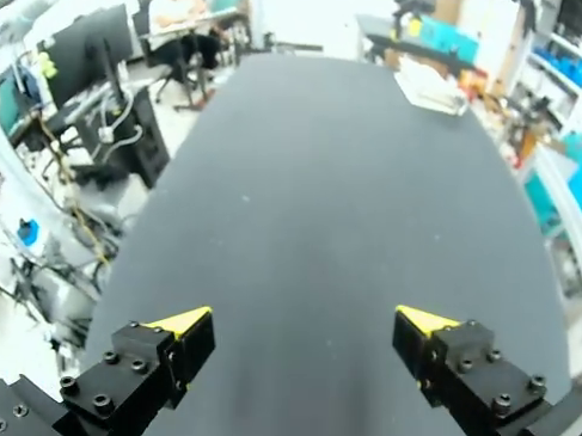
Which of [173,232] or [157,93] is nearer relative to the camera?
[173,232]

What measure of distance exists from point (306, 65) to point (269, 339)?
2.312 feet

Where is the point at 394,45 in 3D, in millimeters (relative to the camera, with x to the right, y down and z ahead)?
(549, -934, 1057)

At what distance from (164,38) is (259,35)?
0.972m

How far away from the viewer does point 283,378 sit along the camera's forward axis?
208 millimetres

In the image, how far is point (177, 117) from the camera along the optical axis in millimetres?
1833

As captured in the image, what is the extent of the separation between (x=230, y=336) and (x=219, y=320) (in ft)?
0.067

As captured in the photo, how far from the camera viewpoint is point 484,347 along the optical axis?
0.058 meters

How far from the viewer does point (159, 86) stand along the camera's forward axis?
88.66 inches

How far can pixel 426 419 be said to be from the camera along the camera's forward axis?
17.0 cm

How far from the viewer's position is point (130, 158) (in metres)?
1.109

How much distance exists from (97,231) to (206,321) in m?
1.201

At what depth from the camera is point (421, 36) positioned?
112.4 centimetres

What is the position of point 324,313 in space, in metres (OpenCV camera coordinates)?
(0.034, 0.099, 0.248)

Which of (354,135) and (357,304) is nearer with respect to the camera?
(357,304)

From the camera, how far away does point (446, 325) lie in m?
0.077

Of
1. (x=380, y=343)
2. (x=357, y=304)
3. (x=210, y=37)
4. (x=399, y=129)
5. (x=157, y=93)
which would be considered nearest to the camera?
(x=380, y=343)

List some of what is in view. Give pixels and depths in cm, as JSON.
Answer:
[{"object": "bag", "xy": [432, 87], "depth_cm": 49.0}]
